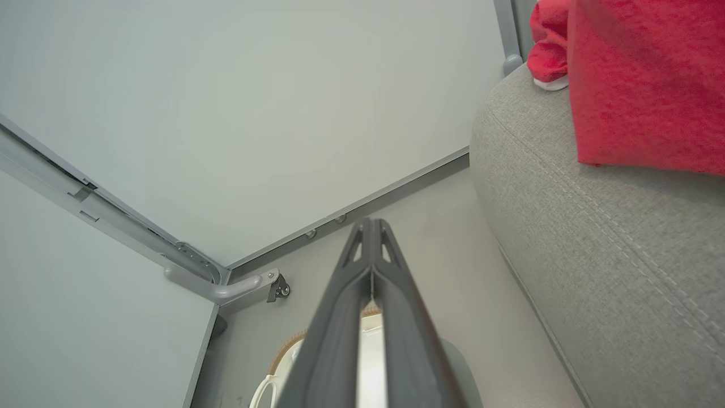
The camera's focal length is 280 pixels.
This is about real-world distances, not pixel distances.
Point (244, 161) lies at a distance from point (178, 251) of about 38.6 centimetres.
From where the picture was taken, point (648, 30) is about 13.3 centimetres away.
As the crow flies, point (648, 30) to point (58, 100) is 87.1 centimetres.
